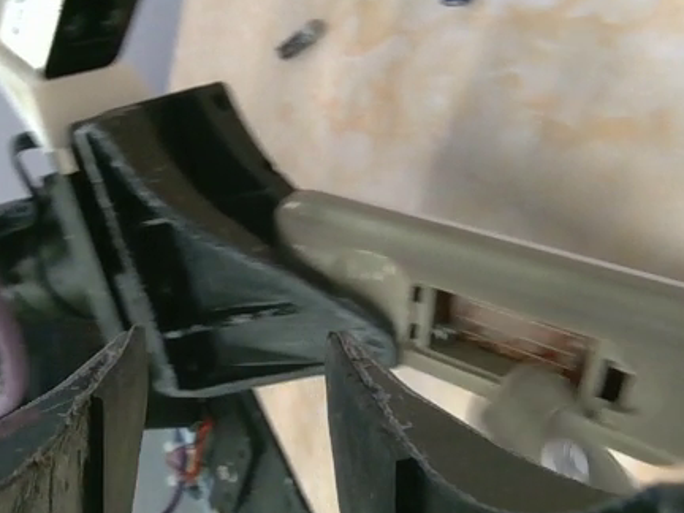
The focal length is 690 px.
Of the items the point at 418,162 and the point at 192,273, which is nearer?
the point at 192,273

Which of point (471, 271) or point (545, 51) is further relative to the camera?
point (545, 51)

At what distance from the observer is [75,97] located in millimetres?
231

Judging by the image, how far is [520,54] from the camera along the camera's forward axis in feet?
0.824

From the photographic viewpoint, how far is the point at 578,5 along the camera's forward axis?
230 millimetres

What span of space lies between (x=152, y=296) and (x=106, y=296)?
0.062 ft

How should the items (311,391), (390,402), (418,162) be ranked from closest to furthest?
(390,402) → (418,162) → (311,391)

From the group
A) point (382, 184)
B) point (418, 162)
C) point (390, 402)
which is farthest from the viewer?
point (382, 184)

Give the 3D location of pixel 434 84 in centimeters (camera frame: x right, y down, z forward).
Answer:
(3.8, -7.2, 29.3)

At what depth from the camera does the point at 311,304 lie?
218mm

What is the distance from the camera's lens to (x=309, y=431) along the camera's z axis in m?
0.385

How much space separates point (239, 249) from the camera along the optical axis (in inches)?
8.52

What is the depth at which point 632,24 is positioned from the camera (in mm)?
213

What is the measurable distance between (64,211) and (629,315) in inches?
6.93

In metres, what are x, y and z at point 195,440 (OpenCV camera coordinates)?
(-0.114, 0.143, 0.522)

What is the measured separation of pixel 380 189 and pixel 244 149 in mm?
89

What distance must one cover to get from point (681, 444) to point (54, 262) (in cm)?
21.1

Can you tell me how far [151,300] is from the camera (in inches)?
8.87

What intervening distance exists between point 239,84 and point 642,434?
0.372 metres

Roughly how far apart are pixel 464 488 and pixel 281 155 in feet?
1.187

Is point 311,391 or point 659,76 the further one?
point 311,391

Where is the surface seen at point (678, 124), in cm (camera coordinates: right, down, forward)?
(9.2, -3.6, 20.0)

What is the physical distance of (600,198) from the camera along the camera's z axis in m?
0.222
